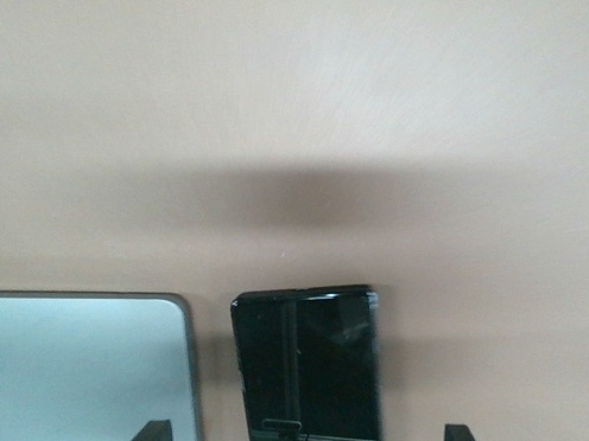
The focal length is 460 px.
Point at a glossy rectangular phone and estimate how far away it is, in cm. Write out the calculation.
Position in the image: (308, 347)
Opposite edges: (248, 422), (378, 417)
Apparent size = sqrt((378 - 248)**2 + (422 - 417)**2) = 130 px
Physical size ~ 6.6 cm
Depth = focal length * physical size / apparent size = 460 * 6.6 / 130 = 23.4 cm
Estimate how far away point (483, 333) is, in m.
0.23
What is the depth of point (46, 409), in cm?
23.4
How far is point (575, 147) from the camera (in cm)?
20.3
